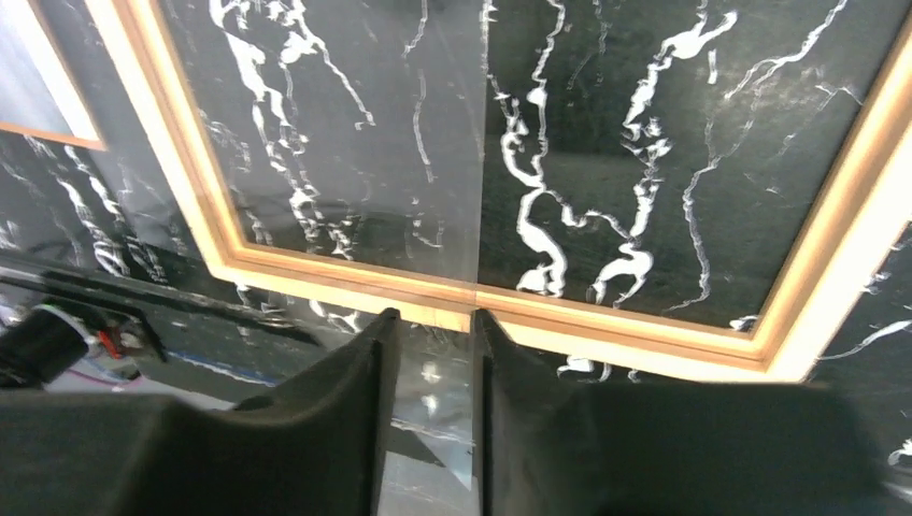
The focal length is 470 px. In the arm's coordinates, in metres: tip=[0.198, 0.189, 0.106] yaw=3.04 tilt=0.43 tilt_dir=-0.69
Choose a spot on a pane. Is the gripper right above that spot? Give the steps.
Pane: at (672, 106)
Where the gripper would land: (508, 188)
Offset right in the image ≈ 0.062 m
Offset up in the image ≈ 0.046 m
Image right, in the arm's axes = (cos(yaw), sin(yaw)) = (cos(3.04), sin(3.04)) = (-0.995, 0.101)
Image up, in the arm's axes = (-sin(yaw), cos(yaw)) = (-0.101, -0.995)
Move = offset right × image right + offset up × image up = 0.062 × (-0.995, 0.101) + 0.046 × (-0.101, -0.995) = (-0.066, -0.040) m
New position = tip + move = (0.198, 0.189) + (-0.066, -0.040) = (0.132, 0.149) m
Length of the move = √((-0.066)² + (-0.040)²) = 0.077 m
Lined up (within 0.02 m)? 0.077 ≥ 0.02, so no
